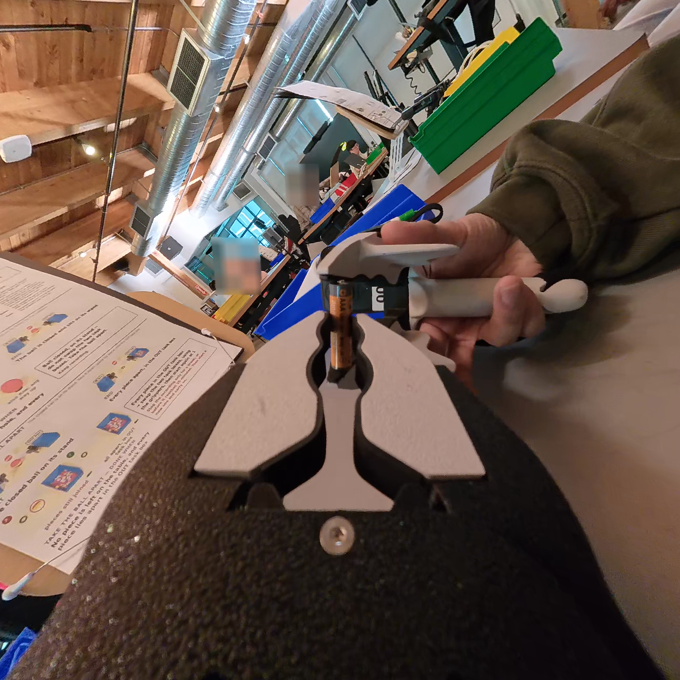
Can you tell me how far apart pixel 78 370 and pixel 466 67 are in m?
1.61

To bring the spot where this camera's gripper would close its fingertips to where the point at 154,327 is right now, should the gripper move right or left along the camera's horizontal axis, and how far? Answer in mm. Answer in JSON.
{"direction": "left", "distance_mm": 279}

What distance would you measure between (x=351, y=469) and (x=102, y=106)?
4752mm

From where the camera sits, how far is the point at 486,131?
63.9cm

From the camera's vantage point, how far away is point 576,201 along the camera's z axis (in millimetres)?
169

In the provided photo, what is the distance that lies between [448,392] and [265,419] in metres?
0.05

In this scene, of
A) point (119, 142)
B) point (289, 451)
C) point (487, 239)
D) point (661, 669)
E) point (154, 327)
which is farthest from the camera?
point (119, 142)

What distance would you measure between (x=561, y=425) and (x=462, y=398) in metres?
0.12

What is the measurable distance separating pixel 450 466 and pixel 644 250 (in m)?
0.20

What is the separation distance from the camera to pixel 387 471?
0.07 m

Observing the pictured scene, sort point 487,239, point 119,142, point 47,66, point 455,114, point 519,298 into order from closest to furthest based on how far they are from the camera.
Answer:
point 519,298
point 487,239
point 455,114
point 47,66
point 119,142

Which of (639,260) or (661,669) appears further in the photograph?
(639,260)

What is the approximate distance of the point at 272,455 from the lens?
2.59 inches

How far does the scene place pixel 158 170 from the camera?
13.882ft

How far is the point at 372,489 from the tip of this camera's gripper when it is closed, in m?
0.15

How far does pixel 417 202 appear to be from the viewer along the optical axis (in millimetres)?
455

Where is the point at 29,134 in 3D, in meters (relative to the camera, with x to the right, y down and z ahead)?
(-2.852, -1.889, 2.621)

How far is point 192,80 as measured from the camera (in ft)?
10.23

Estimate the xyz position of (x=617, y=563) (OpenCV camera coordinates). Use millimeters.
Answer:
(108, 87, 111)

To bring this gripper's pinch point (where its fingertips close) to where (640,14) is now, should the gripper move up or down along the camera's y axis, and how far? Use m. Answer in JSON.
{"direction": "up", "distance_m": 0.532}

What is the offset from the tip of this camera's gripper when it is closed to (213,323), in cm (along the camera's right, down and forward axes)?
(-20.7, -1.6, 32.2)

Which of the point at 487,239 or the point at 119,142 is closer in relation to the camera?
the point at 487,239

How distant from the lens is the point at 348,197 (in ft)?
11.17

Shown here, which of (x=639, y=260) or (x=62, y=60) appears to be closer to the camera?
(x=639, y=260)

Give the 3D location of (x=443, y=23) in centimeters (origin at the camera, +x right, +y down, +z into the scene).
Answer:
(72.1, -220.7, 199.2)

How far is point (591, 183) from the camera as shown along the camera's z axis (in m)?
0.16

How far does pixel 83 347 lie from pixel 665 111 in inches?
22.92
